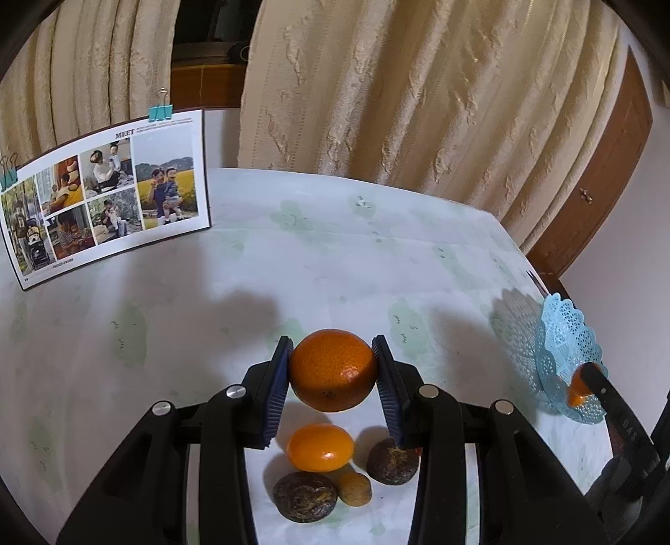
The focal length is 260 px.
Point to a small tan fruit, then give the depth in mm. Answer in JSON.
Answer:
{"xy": [355, 489], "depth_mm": 128}

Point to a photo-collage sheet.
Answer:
(105, 206)

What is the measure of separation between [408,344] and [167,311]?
0.233 metres

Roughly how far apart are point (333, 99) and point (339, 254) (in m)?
0.345

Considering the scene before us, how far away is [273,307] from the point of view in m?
0.234

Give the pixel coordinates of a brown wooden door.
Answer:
(603, 176)

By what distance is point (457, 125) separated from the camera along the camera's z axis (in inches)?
19.41

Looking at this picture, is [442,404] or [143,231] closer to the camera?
[442,404]

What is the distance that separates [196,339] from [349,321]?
142 millimetres

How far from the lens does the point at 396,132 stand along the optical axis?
49.1 centimetres

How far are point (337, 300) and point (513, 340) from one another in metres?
0.248

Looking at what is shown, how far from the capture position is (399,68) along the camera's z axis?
0.404 m

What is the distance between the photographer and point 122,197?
19.7 cm

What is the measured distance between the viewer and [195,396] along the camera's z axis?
0.532 ft

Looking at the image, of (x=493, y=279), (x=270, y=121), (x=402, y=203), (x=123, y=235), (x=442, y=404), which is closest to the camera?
(x=442, y=404)

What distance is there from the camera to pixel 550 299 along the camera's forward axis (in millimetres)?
279

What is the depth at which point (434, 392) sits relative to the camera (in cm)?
7.4

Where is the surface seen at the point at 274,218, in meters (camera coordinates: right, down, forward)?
(-0.074, -0.074, 0.317)

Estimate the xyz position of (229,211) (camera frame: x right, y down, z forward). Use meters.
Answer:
(-0.134, -0.085, 0.307)

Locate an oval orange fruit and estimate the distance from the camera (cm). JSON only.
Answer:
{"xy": [320, 447], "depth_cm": 13.6}

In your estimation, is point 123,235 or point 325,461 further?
point 123,235
